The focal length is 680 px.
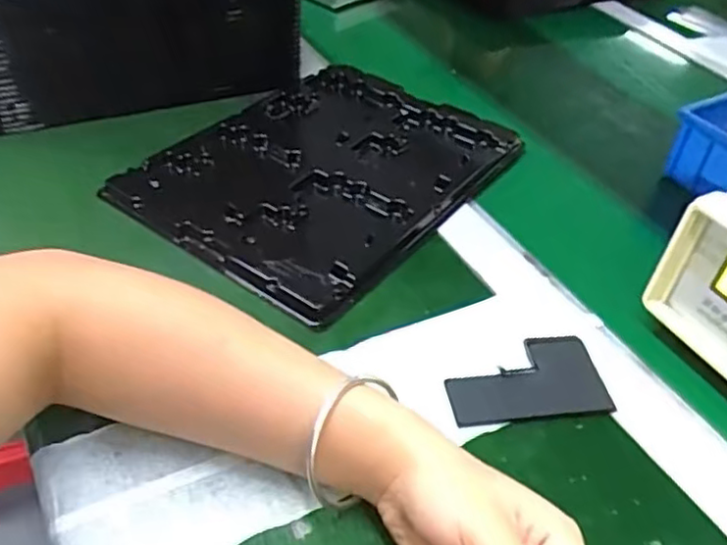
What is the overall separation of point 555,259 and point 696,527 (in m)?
0.325

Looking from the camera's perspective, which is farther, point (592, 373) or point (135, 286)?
point (592, 373)

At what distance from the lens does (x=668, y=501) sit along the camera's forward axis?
1.202 ft

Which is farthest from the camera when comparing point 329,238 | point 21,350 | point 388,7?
point 388,7

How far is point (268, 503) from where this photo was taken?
1.130 feet

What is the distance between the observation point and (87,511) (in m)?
0.329

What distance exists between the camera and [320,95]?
0.697 metres

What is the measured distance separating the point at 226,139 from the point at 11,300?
307mm

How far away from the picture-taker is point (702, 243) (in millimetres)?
421

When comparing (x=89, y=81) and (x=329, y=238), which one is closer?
(x=329, y=238)

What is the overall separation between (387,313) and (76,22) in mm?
515

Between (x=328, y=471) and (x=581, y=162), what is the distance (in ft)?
1.578

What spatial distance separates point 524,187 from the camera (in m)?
0.600

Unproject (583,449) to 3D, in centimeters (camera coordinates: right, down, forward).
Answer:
(12.5, 10.0, 38.5)

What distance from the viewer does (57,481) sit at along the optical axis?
34.0 centimetres

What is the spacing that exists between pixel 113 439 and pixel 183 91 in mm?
535

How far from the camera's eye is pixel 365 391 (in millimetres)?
330

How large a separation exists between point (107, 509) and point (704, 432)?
33.6 cm

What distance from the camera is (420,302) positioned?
46.1 cm

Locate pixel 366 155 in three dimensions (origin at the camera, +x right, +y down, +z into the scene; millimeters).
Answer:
(3, -107, 622)

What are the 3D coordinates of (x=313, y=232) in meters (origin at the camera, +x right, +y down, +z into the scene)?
(-0.039, -0.031, 0.532)

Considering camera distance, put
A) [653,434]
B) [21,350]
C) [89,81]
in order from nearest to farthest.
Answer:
[21,350]
[653,434]
[89,81]

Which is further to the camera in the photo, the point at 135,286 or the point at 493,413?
the point at 493,413
